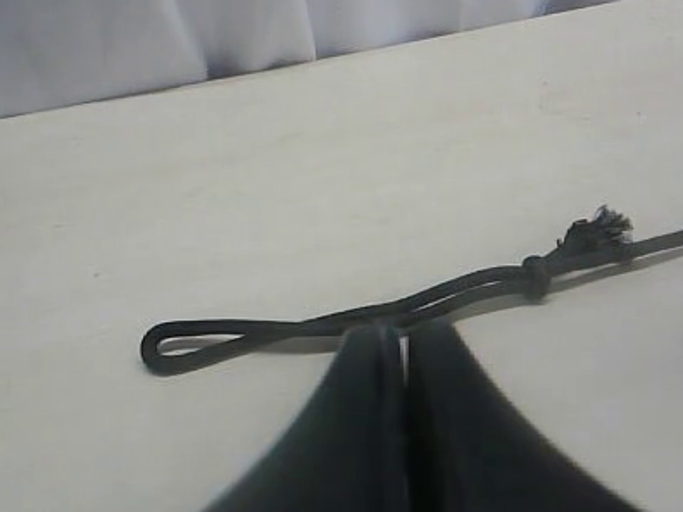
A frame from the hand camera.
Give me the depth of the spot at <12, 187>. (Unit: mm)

581 millimetres

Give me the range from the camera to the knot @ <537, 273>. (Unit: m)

0.41 metres

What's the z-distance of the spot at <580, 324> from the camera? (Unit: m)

0.39 metres

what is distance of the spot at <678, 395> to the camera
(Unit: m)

0.35 metres

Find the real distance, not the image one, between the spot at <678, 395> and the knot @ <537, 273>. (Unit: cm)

9 centimetres

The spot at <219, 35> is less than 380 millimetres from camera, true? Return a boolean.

false

